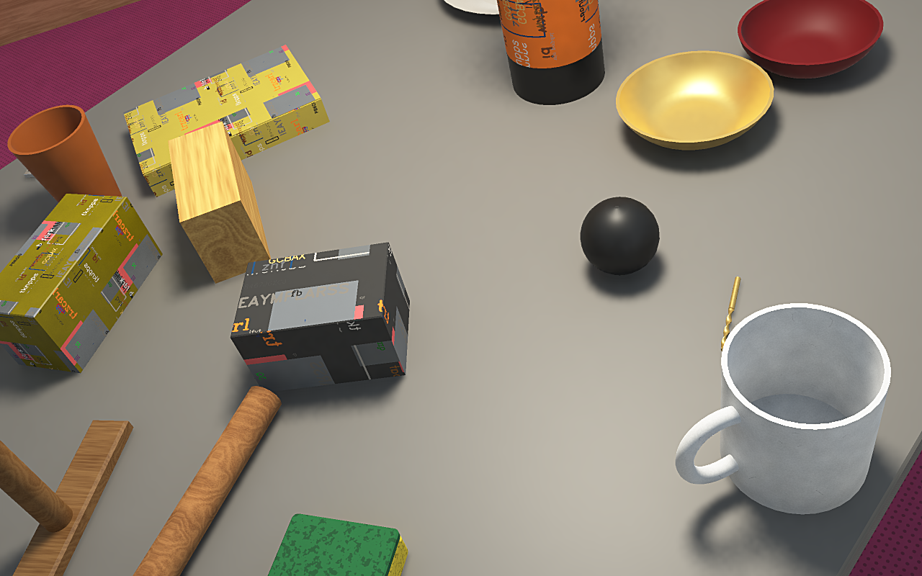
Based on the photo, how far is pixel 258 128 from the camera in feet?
2.76

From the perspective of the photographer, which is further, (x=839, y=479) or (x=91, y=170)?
(x=91, y=170)

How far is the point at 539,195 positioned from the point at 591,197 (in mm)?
43

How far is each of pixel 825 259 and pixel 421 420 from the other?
30.6cm

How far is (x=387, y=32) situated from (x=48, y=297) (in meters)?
0.47

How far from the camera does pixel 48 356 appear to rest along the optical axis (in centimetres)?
69.1

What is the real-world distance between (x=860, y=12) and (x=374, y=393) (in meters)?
0.54

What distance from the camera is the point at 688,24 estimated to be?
858 mm

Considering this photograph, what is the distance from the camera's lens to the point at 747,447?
1.580ft

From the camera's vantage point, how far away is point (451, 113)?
32.93 inches

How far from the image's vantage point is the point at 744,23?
78.7cm

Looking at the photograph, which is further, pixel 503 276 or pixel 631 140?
pixel 631 140

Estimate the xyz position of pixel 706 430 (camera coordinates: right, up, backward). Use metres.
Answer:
(0.130, -0.075, -0.466)

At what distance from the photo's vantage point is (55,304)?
26.24 inches

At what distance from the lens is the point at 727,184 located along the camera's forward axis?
696 mm

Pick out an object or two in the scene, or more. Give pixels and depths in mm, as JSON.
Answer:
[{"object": "box", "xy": [323, 318], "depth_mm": 592}]

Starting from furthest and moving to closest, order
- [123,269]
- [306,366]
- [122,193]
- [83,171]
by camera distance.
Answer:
1. [122,193]
2. [83,171]
3. [123,269]
4. [306,366]

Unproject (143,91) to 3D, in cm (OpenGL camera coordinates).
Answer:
(-35.4, 22.0, -98.4)
